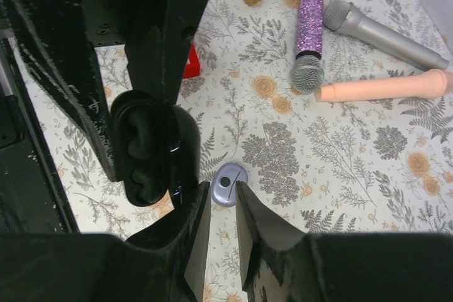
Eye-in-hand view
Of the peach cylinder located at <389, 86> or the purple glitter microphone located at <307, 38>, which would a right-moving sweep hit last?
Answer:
The peach cylinder
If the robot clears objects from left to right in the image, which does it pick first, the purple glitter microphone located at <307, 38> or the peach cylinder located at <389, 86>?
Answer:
The purple glitter microphone
